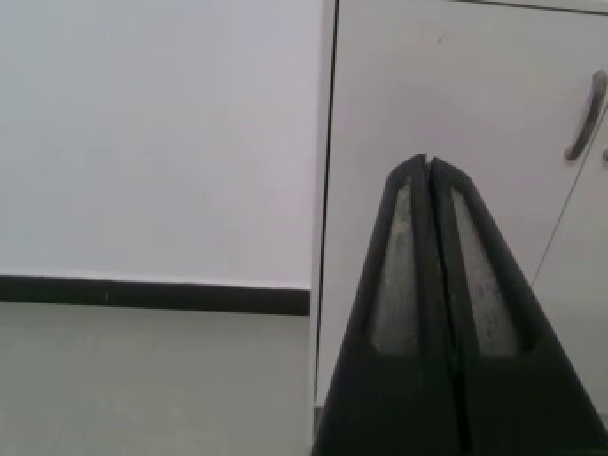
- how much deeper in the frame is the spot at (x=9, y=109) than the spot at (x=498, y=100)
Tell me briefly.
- Approximately 39.9cm.
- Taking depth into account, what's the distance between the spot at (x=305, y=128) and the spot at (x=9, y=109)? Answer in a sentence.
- The distance is about 42.5cm.
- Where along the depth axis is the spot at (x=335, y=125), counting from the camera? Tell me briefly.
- Somewhere near 49.6cm.
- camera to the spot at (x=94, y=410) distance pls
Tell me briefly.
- Roughly 102.8cm from the viewpoint.
